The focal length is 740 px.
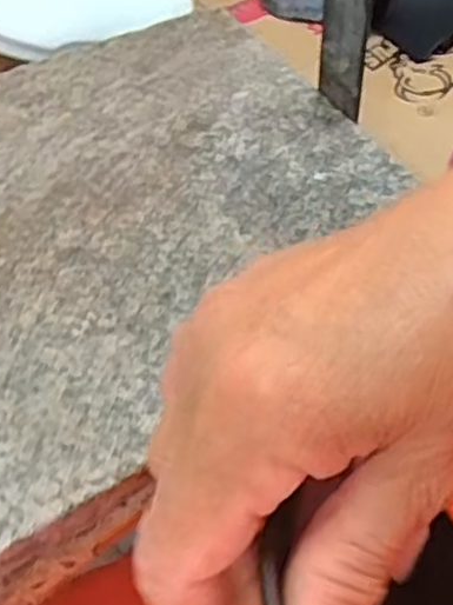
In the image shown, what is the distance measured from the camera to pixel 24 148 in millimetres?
460

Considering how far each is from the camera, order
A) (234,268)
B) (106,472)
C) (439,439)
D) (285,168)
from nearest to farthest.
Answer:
(439,439)
(106,472)
(234,268)
(285,168)

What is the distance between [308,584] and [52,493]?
0.630 feet

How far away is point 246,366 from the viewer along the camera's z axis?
0.473ft

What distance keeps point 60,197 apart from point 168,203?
0.061 meters

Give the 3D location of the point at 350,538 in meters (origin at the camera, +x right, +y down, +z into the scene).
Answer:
(0.027, 0.051, 0.161)

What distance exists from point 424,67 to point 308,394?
477 mm

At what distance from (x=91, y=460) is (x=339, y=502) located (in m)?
0.195

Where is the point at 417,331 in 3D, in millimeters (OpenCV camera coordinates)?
(38, 6, 143)

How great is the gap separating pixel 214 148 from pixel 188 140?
1.8 centimetres

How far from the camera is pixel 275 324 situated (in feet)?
0.491

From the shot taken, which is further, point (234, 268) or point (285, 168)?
point (285, 168)

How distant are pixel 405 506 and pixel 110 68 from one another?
42.1 cm

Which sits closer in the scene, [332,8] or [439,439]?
[439,439]

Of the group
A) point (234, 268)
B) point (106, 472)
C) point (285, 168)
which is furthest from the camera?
point (285, 168)

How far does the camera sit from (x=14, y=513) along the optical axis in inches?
12.86

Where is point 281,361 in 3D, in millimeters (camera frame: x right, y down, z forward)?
(11, 11, 143)

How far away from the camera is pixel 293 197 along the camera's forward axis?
433 mm

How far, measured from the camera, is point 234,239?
41.4 centimetres

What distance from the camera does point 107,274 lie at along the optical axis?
40.1 centimetres

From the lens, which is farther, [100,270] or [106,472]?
[100,270]

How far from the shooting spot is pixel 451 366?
14.2cm

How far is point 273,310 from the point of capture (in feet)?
0.502
